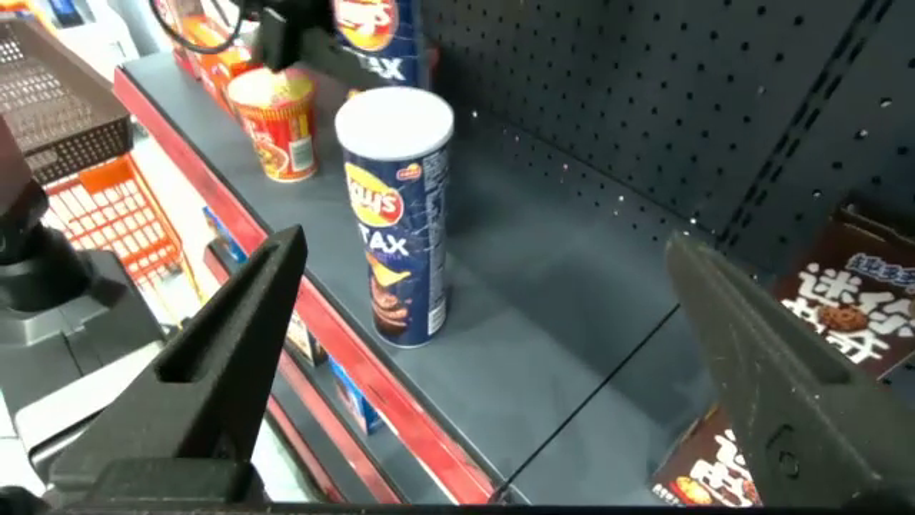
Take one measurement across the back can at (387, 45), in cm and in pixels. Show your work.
True size ≈ 5.8 cm
Opposite edges: (343, 45), (423, 45)
Size in the image = 423 - 343 = 80 px
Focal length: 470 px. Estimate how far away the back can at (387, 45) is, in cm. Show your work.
Distance = focal length * true size / size in the image = 470 * 5.8 / 80 = 34.1 cm
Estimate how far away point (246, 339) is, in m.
0.087
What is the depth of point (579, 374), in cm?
38.8
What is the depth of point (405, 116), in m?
0.275
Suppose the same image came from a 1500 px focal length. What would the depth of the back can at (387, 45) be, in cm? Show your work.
Distance = focal length * true size / size in the image = 1500 * 5.8 / 80 = 108.8 cm
